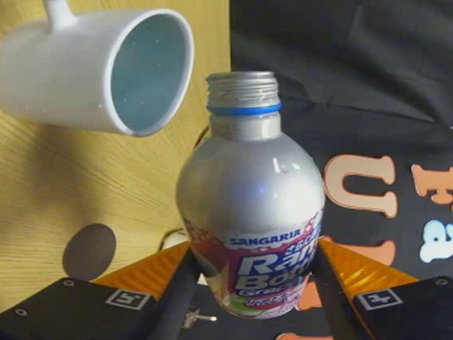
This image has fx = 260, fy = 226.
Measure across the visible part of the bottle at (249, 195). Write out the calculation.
Actual span: about 6.1 cm
Edge pixels: (176, 195), (324, 195)
Span in the image = 324 - 176 = 148 px
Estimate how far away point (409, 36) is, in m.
0.656
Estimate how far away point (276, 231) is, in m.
0.095
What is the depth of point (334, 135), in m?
0.955
